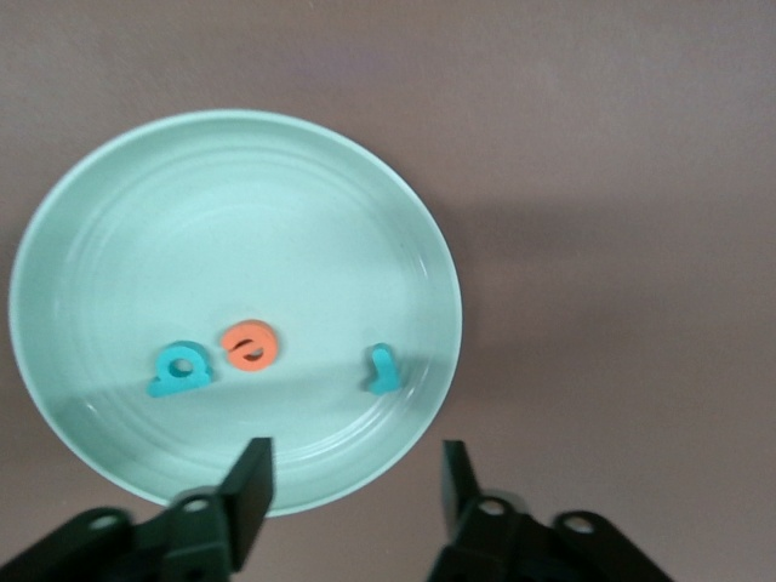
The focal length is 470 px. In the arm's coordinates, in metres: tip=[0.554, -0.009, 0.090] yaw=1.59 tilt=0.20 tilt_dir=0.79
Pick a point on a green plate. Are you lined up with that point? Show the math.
Green plate: at (121, 195)
Spot straight below the gripper: (345, 365)
Error right in the image ≈ -0.093 m
Error up in the image ≈ 0.091 m
Image right, in the arm's axes = (cos(yaw), sin(yaw)) = (cos(1.59), sin(1.59)) = (-0.019, 1.000)
Image up, in the arm's axes = (-sin(yaw), cos(yaw)) = (-1.000, -0.019)
Move = error right × image right + error up × image up = -0.093 × (-0.019, 1.000) + 0.091 × (-1.000, -0.019) = (-0.089, -0.095) m
Goal = tip + move = (0.554, -0.009) + (-0.089, -0.095) = (0.465, -0.104) m
Length of the move = √((-0.089)² + (-0.095)²) = 0.130 m
Lined up (within 0.02 m)? 0.130 ≥ 0.02, so no
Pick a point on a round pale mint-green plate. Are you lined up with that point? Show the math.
Round pale mint-green plate: at (232, 207)
Spot straight below the gripper: (345, 365)
Error right in the image ≈ -0.048 m
Error up in the image ≈ 0.084 m
Image right, in the arm's axes = (cos(yaw), sin(yaw)) = (cos(1.59), sin(1.59)) = (-0.019, 1.000)
Image up, in the arm's axes = (-sin(yaw), cos(yaw)) = (-1.000, -0.019)
Move = error right × image right + error up × image up = -0.048 × (-0.019, 1.000) + 0.084 × (-1.000, -0.019) = (-0.083, -0.050) m
Goal = tip + move = (0.554, -0.009) + (-0.083, -0.050) = (0.471, -0.059) m
Length of the move = √((-0.083)² + (-0.050)²) = 0.097 m
Lined up (within 0.02 m)? 0.097 ≥ 0.02, so no
